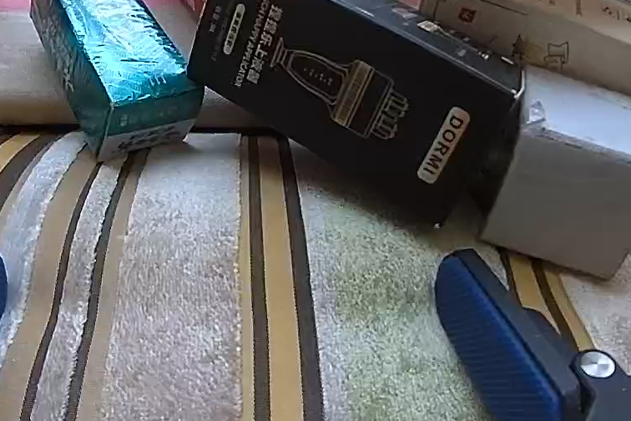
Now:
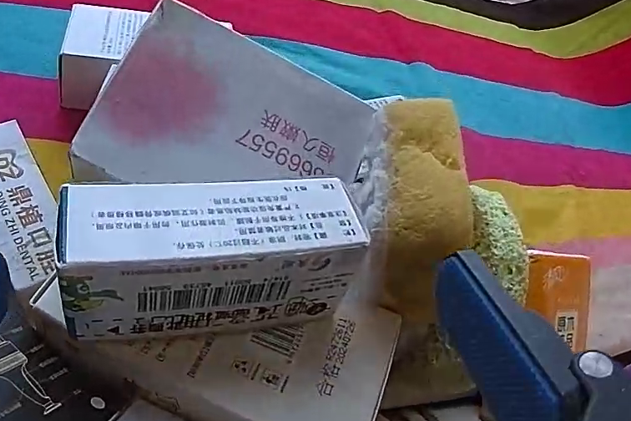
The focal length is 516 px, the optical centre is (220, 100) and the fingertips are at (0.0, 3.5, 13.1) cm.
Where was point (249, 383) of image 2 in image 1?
[618, 22]
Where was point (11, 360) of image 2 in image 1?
[429, 24]
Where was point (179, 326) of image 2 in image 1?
out of view
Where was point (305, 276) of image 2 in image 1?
out of view
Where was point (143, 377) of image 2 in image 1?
[538, 28]
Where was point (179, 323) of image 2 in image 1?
out of view
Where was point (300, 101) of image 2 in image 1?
out of view
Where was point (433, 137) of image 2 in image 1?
out of view
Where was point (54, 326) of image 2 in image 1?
out of view
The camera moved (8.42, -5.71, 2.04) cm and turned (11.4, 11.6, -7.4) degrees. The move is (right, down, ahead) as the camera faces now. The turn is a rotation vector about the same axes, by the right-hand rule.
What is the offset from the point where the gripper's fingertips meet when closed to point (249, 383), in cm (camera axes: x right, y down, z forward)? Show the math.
Same point in image 1: (618, 22)
Lens distortion: too large to triangulate
Depth by eye ≈ 11.9 cm
Right of the camera ≈ 0.7 cm
Down from the camera ≈ 7.3 cm
Offset = (right, down, depth) - fingertips = (0.7, 7.3, 11.9) - (0.0, 3.5, 13.1) = (0.7, 3.8, -1.2) cm
Between the fingers? no
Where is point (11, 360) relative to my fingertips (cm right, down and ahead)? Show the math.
Same point in image 1: (429, 24)
Lens distortion: too large to triangulate
Depth by eye ≈ 11.6 cm
Right of the camera ≈ -5.5 cm
Down from the camera ≈ 6.9 cm
Offset = (right, down, depth) - fingertips = (-5.5, 6.9, 11.6) - (0.0, 3.5, 13.1) = (-5.5, 3.4, -1.5) cm
Between the fingers? no
